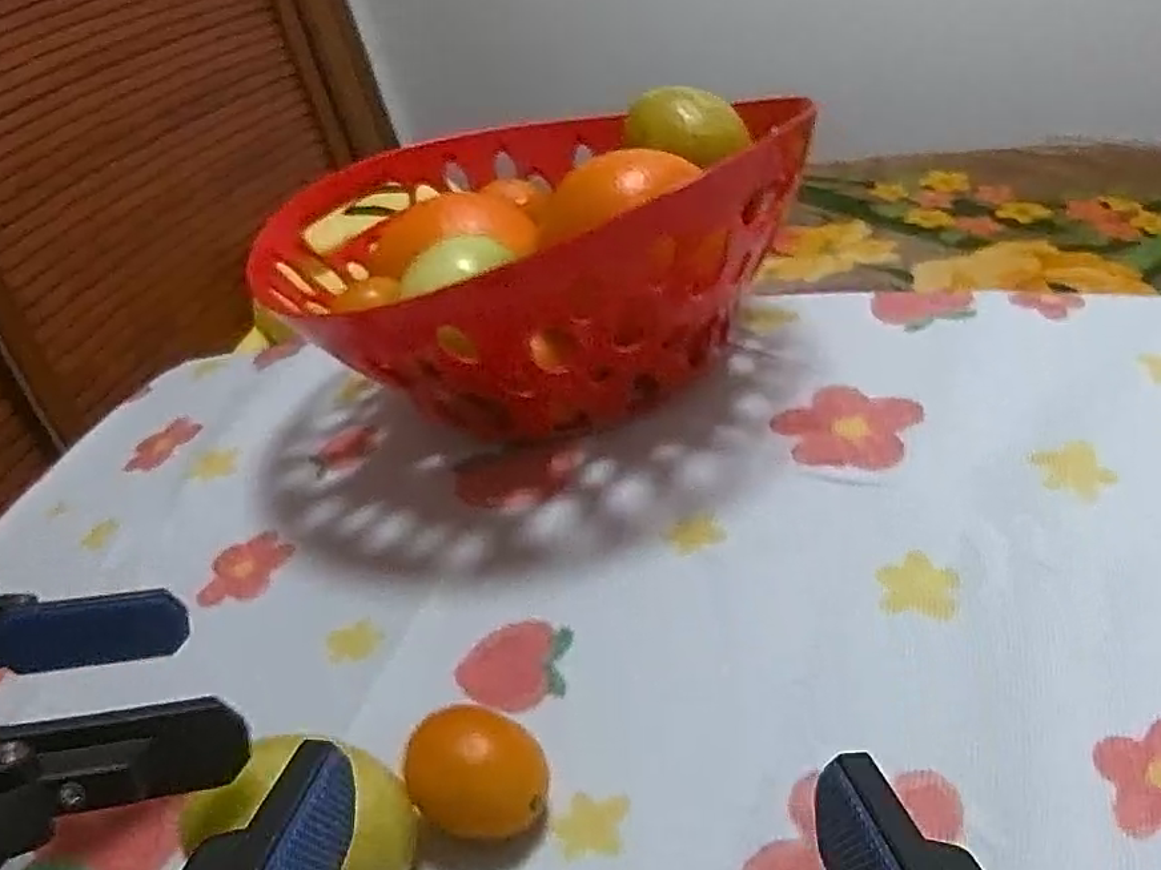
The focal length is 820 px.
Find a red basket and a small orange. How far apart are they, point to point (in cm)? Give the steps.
Red basket: pixel (550, 335), depth ≈ 25.7 cm
Small orange: pixel (474, 768), depth ≈ 17.7 cm
Difference across the image ≈ 11.7 cm
Depth difference = 25.7 - 17.7 = 8.0 cm
Distance = √(difference across the image² + depth difference²) = √(11.7² + 8.0²) = 14.2 cm
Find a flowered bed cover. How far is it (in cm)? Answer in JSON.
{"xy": [1073, 246], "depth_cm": 89.7}
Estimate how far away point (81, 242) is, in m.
0.81
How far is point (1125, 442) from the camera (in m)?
0.23
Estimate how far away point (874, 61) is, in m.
1.69
